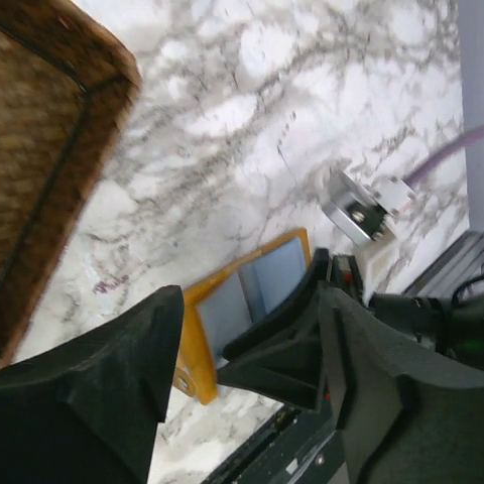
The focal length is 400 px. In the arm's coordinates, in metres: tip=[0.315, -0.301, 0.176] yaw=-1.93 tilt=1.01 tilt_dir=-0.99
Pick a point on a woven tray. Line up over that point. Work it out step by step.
Woven tray: pixel (39, 83)
Where the gripper would land: (97, 254)
Error right in the image ~ -0.030 m
Error up in the image ~ 0.104 m
Image right, in the arm's axes = (cos(yaw), sin(yaw)) = (cos(-1.93), sin(-1.93)) = (-0.352, -0.936)
Image up, in the arm's axes = (-sin(yaw), cos(yaw)) = (0.936, -0.352)
Move = error right * image right + error up * image up = -0.030 * (-0.352, -0.936) + 0.104 * (0.936, -0.352) = (0.108, -0.009) m
Goal = tip + move = (0.315, -0.301) + (0.108, -0.009) = (0.423, -0.310) m
Distance to move = sqrt(0.108**2 + (-0.009)**2) = 0.108 m
Already lined up (within 0.02 m)? 0.108 >= 0.02, so no
